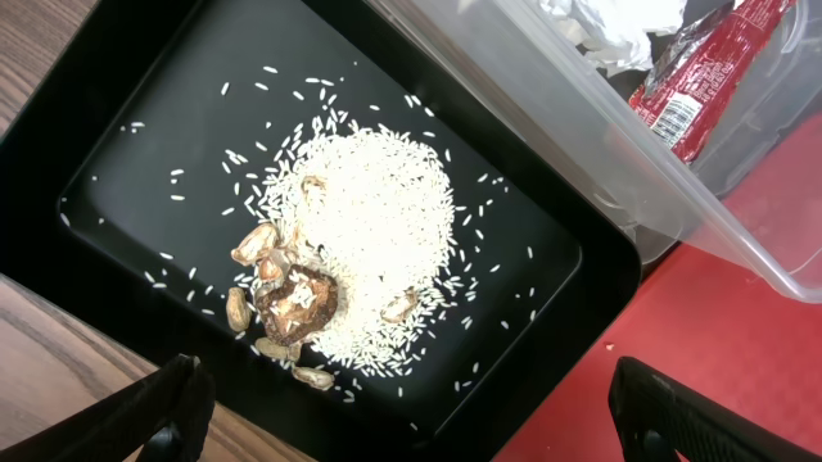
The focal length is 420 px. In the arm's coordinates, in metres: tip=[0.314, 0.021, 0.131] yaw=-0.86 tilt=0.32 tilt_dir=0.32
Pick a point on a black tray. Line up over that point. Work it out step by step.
Black tray: pixel (129, 116)
Where the gripper would land: (379, 255)
Offset right in the picture ≈ -0.124 m
Offset up in the picture ≈ 0.072 m
Picture right, in the arm's axes = (cos(yaw), sin(yaw)) = (cos(-0.86), sin(-0.86)) = (0.652, -0.758)
Picture up, in the arm's axes = (-sin(yaw), cos(yaw)) = (0.758, 0.652)
Move = offset right × picture right + offset up × picture up = -0.124 × (0.652, -0.758) + 0.072 × (0.758, 0.652) = (-0.026, 0.141) m
New position = tip + move = (0.314, 0.021) + (-0.026, 0.141) = (0.288, 0.162) m
Length of the move = √((-0.026)² + 0.141²) = 0.143 m
Lined up already (within 0.02 m)? 0.143 ≥ 0.02, so no
